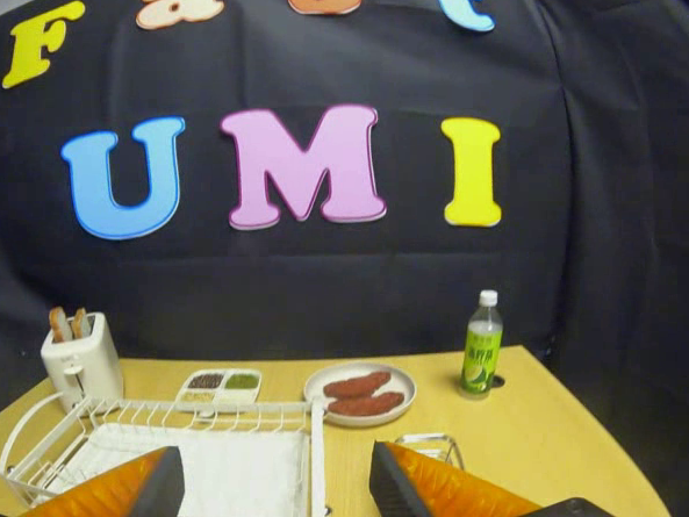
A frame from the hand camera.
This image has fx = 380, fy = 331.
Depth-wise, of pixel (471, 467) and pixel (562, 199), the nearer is pixel (471, 467).
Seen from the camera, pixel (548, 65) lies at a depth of 32.6 in.
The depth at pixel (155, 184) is 30.1 in.
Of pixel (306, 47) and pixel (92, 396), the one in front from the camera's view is pixel (92, 396).
